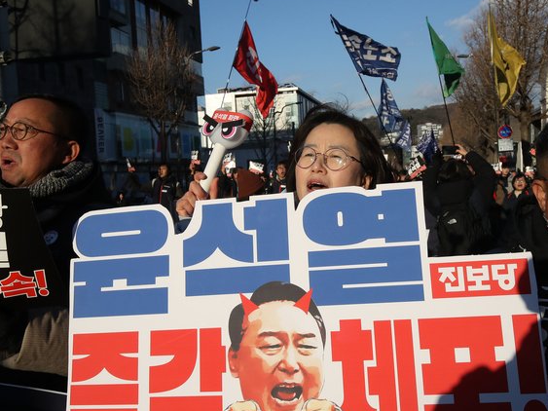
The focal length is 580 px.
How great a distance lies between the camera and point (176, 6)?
123 feet

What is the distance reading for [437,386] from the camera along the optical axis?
59.1 inches

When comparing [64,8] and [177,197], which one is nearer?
[64,8]

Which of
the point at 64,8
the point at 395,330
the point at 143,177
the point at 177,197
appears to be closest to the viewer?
the point at 395,330

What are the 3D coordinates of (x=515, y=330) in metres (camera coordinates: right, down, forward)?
(0.63, 0.33, 1.48)

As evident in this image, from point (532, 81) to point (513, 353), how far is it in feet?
76.6

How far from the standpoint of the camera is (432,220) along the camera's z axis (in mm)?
4201

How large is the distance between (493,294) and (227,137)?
1.81m

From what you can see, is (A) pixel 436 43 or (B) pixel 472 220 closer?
(B) pixel 472 220

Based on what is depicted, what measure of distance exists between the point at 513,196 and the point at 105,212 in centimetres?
954

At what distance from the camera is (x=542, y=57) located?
735 inches

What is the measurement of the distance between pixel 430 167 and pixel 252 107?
162 ft

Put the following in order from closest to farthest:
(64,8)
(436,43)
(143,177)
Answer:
1. (64,8)
2. (436,43)
3. (143,177)

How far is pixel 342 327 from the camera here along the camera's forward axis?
1.57 meters

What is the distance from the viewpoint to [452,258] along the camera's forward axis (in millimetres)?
1544

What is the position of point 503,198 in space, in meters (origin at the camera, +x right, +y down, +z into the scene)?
(4.76, -0.15, 11.73)

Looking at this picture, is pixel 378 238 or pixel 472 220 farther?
pixel 472 220

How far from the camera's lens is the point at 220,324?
5.44 feet

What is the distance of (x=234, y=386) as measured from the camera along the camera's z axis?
1.62 metres

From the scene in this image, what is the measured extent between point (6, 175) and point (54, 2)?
280 cm

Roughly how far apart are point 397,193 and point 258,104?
8.47 metres

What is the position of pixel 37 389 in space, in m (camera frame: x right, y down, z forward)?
(-0.77, 0.60, 1.91)

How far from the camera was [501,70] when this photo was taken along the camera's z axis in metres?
11.2
